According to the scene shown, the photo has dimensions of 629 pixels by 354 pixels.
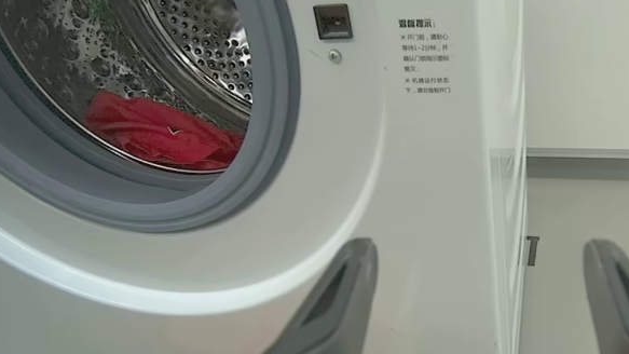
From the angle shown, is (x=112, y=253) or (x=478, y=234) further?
(x=112, y=253)

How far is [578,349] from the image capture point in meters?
0.557

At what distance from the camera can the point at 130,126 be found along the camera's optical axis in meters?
0.546

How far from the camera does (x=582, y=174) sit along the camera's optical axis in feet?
2.966

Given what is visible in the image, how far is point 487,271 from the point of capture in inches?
13.40

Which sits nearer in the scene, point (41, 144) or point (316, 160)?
point (316, 160)

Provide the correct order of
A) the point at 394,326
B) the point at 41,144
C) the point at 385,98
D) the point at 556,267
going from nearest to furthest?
the point at 385,98
the point at 394,326
the point at 41,144
the point at 556,267

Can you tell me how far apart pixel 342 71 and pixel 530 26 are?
0.581m

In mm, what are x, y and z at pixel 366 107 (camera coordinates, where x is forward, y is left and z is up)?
(330, -31, 42)

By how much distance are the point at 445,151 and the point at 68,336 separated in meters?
0.395

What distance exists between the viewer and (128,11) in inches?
28.25

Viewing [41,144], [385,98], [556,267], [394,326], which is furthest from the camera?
[556,267]

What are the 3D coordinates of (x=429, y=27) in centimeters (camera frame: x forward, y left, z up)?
(28.1, -5.9, 7.8)

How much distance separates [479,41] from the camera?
27.6 centimetres

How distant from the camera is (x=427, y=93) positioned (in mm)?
298

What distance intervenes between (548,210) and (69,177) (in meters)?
0.663

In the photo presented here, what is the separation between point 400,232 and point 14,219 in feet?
1.068

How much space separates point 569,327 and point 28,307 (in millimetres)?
557

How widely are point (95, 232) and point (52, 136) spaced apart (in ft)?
0.325

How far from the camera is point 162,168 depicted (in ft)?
1.659

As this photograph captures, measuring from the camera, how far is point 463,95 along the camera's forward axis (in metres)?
0.291

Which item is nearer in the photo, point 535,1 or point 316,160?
point 316,160

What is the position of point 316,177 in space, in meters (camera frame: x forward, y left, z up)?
(0.369, -0.002, 0.000)
